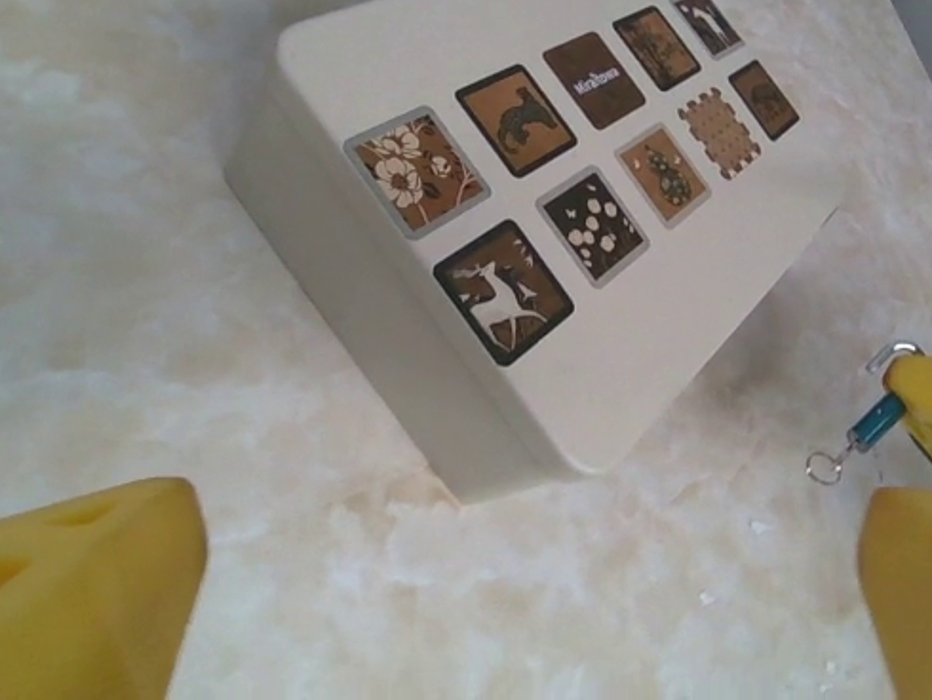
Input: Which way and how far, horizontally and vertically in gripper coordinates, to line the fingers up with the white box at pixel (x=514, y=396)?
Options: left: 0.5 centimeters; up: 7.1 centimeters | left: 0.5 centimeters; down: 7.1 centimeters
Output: left: 0.5 centimeters; down: 7.1 centimeters
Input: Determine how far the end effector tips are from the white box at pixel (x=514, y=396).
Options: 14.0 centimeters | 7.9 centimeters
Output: 14.0 centimeters
